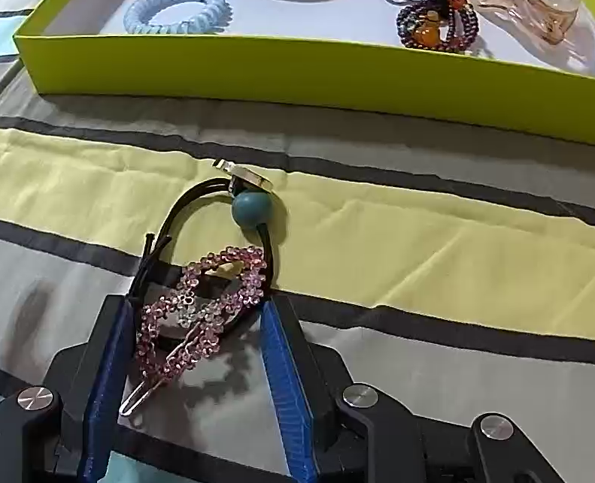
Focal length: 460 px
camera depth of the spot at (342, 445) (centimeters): 7.8
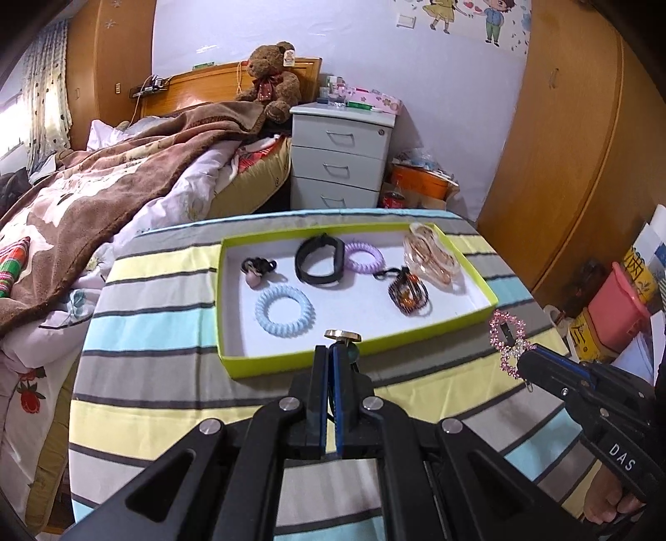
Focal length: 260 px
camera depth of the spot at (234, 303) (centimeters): 23.8
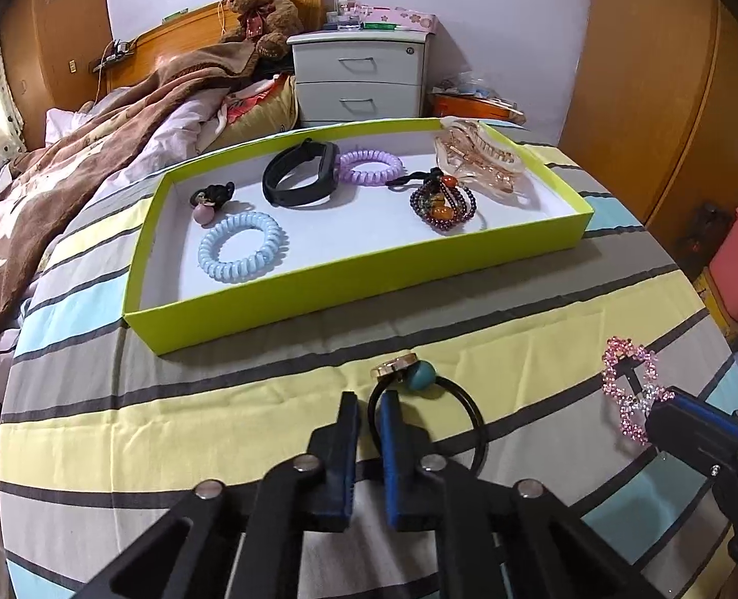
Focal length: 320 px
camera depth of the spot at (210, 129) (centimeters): 62.2
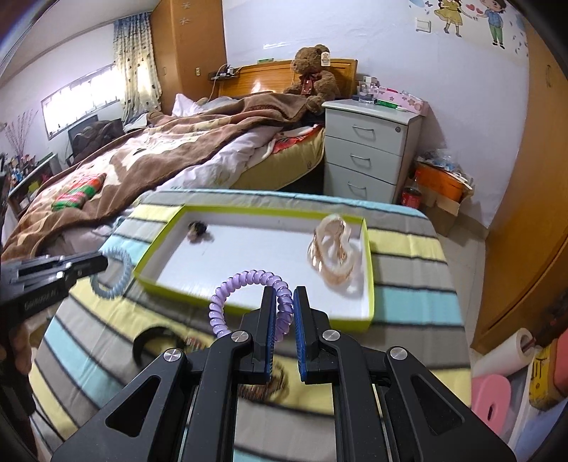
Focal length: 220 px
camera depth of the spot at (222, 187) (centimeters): 68.6
